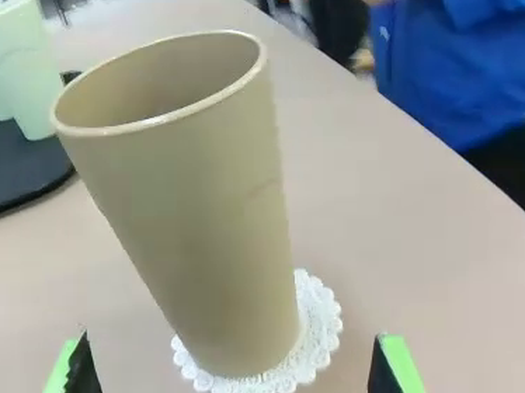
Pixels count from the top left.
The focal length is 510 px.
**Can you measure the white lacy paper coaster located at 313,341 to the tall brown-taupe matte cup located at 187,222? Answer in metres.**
0.123 metres.

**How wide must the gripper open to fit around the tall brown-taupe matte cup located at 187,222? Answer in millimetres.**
71 millimetres.

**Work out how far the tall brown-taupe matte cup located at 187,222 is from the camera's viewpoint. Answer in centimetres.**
18.0 centimetres.

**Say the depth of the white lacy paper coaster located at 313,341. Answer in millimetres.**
264 millimetres.

